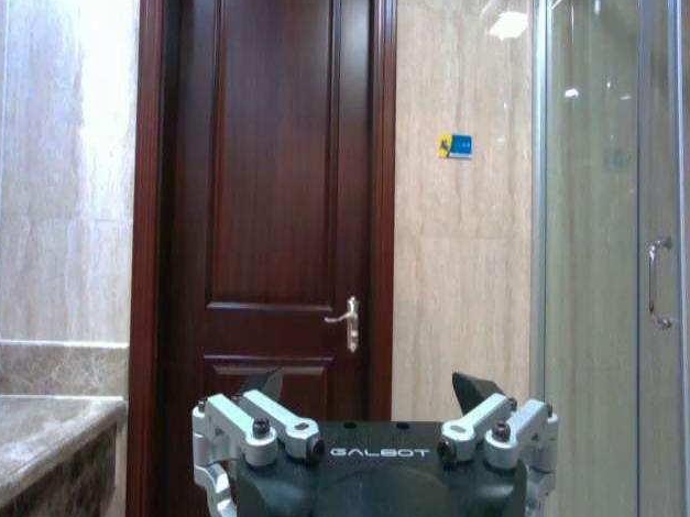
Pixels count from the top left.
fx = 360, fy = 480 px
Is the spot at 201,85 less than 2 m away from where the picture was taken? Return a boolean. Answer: true
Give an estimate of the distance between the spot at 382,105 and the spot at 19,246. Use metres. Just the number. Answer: 1.146
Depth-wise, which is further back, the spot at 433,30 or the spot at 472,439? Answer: spot at 433,30
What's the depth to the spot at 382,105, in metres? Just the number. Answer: 1.156
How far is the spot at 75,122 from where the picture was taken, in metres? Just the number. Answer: 1.103
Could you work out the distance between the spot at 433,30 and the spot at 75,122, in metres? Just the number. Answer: 1.159
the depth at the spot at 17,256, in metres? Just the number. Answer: 1.067
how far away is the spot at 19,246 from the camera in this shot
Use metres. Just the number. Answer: 1.069
